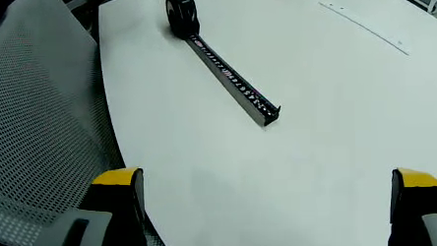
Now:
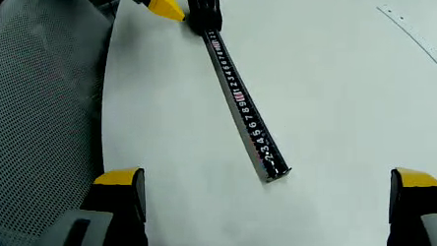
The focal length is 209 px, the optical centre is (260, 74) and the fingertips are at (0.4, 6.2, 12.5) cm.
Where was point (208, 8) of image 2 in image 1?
[188, 17]
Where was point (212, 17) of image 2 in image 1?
[191, 24]
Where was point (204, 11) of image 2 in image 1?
[184, 20]
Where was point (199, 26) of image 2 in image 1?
[182, 32]
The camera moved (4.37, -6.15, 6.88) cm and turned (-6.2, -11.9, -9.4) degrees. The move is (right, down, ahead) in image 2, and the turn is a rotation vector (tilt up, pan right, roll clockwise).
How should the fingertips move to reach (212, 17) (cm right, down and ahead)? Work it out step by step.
Same point in image 1: (191, 24)
Lens distortion: small
Corrected for the turn = (191, 24) rotated by (6.2, 11.9, 9.4) degrees = (246, -5)
Parallax in x = 246 − 212 = 34 px
Pixels from centre = 246 − 260 = -14 px
Depth = (focal length × move right − pixels from centre × move ahead) ÷ parallax = (209 × 4.37 − (-14) × 6.88) ÷ 34 = (913.33 − (-96.32)) ÷ 34 = 1009.65 ÷ 34 = 29.7 cm
Right of the camera ≈ -7.3 cm
Down from the camera ≈ -8.5 cm
Offset = (right, down, depth) − fingertips = (-7.3, -8.5, 29.7) − (0.4, 6.2, 12.5) = (-7.7, -14.7, 17.2) cm
Would closing now pinch that exact spot? no
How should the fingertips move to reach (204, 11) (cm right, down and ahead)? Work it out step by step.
Same point in image 1: (184, 20)
Lens distortion: small
Corrected for the turn = (184, 20) rotated by (6.2, 11.9, 9.4) degrees = (240, -10)
Parallax in x = 240 − 204 = 36 px
Pixels from centre = 240 − 260 = -20 px
Depth = (focal length × move right − pixels from centre × move ahead) ÷ parallax = (209 × 4.37 − (-20) × 6.88) ÷ 36 = (913.33 − (-137.6)) ÷ 36 = 1050.93 ÷ 36 = 29.2 cm
Right of the camera ≈ -8.4 cm
Down from the camera ≈ -9.4 cm
Offset = (right, down, depth) − fingertips = (-8.4, -9.4, 29.2) − (0.4, 6.2, 12.5) = (-8.8, -15.6, 16.7) cm
Would closing now pinch that exact spot? no
